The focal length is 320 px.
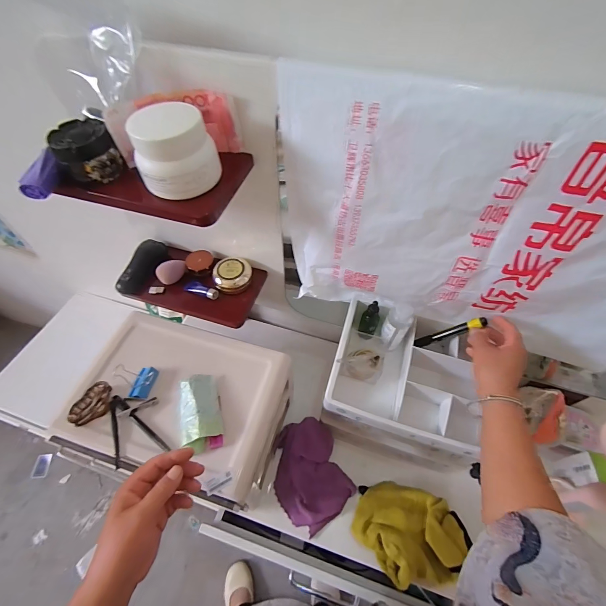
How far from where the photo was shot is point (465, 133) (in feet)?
1.03

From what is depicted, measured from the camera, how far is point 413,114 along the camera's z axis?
1.046 ft

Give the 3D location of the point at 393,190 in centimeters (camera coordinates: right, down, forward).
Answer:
(10.6, -13.2, 37.5)

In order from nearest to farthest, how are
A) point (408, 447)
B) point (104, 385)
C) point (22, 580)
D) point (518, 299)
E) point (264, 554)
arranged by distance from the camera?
point (518, 299) → point (104, 385) → point (408, 447) → point (264, 554) → point (22, 580)

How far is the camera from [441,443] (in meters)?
0.50

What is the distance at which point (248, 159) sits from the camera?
16.95 inches

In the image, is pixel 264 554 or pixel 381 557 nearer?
pixel 381 557

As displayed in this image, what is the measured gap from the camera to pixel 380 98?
1.057 feet

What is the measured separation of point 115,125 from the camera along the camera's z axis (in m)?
0.37

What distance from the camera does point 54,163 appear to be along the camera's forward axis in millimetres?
386

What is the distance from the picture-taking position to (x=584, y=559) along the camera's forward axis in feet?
0.95

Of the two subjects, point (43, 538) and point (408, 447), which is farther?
point (43, 538)

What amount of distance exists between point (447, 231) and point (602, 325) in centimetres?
28.5

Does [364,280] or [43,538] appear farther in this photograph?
[43,538]

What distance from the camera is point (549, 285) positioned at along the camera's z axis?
1.425 feet

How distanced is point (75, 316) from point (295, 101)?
1.14 meters

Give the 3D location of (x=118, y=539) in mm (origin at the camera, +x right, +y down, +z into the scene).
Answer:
(-179, 229, 311)

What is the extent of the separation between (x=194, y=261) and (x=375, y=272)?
0.34 meters

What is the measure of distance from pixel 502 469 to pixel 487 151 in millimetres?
357

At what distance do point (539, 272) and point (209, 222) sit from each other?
423 millimetres

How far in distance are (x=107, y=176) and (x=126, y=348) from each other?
1.006 ft

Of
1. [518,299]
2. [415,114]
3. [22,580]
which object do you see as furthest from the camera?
[22,580]

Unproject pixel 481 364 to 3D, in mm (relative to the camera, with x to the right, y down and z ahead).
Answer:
(251, 86, 451)
